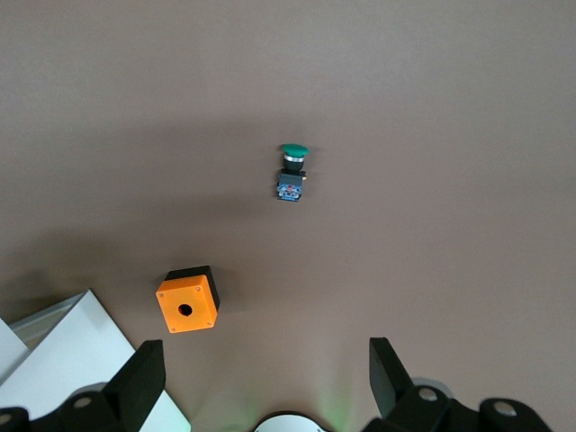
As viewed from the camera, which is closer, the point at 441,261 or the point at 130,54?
the point at 130,54

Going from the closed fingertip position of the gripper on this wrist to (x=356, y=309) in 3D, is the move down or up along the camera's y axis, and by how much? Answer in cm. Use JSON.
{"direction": "down", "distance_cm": 10.2}

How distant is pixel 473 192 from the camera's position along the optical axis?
539 mm

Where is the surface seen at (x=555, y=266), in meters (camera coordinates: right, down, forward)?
(0.451, 0.084, 0.586)

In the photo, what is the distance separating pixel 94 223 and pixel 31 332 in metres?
0.189

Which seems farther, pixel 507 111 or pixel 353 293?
pixel 353 293

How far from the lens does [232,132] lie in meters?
0.505

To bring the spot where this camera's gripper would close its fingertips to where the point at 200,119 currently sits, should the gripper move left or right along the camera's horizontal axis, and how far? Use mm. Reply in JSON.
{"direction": "left", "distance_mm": 118}

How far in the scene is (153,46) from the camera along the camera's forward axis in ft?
1.521

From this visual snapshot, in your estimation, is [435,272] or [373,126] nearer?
[373,126]

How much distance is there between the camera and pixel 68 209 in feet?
1.785

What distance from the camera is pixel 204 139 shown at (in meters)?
0.508

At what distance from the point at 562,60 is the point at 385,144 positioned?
258mm

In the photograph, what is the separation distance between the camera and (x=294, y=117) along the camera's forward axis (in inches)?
19.62

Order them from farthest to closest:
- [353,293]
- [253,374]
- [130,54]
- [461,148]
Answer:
[253,374], [353,293], [461,148], [130,54]

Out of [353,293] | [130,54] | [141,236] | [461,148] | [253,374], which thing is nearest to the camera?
[130,54]

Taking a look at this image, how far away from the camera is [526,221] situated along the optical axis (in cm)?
55.7

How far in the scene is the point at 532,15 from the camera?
0.454 meters

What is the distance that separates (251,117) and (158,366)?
1.335 feet

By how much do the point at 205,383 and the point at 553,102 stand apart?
74.8 centimetres

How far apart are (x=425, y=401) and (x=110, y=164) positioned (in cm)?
53.8

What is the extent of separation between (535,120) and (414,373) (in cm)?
48.6

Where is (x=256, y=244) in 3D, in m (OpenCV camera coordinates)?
(-0.054, 0.044, 0.568)

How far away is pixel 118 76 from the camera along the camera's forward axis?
477 mm

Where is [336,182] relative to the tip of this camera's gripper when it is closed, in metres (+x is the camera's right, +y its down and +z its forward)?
(0.081, -0.113, 0.368)

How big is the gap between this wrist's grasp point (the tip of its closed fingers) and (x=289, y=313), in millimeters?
465

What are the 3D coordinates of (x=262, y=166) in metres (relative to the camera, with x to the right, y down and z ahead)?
(-0.042, -0.076, 0.523)
